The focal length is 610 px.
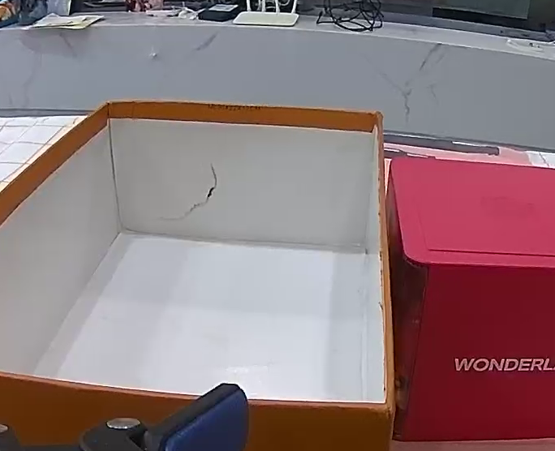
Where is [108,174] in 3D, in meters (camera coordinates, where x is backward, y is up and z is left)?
(-0.439, 0.037, 0.127)

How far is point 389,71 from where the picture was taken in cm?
168.4

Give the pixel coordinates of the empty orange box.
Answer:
(139, 410)

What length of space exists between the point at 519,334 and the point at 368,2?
177.1cm

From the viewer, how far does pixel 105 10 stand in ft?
6.471

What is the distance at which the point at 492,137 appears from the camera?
5.609ft

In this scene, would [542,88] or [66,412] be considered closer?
[66,412]

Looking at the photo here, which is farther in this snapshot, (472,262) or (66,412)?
(472,262)

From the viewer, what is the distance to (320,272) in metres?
0.431

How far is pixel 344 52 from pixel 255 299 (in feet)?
4.613

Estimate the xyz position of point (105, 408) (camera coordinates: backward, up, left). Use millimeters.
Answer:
(-184, -57, 57)

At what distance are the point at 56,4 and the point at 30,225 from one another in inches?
75.07

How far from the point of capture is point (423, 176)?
0.312 meters

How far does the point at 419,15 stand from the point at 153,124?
161.5 centimetres

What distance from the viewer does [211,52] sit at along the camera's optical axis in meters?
1.760

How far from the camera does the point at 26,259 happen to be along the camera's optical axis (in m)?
0.328

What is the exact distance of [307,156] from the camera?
43.0cm

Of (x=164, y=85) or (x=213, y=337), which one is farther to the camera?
(x=164, y=85)
